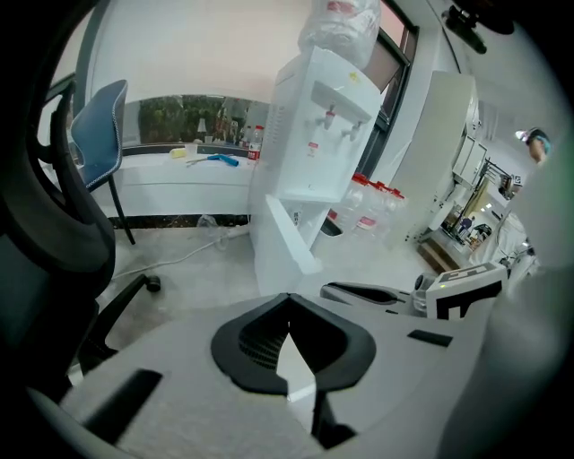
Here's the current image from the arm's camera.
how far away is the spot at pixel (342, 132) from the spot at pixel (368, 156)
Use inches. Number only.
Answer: 50
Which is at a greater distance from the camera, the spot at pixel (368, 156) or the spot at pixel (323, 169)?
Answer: spot at pixel (368, 156)
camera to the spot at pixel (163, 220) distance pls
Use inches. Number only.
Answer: 25
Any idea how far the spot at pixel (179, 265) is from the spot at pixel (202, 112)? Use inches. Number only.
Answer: 39
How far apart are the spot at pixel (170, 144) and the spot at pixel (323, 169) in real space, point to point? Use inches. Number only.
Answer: 38
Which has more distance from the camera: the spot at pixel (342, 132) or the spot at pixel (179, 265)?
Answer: spot at pixel (179, 265)
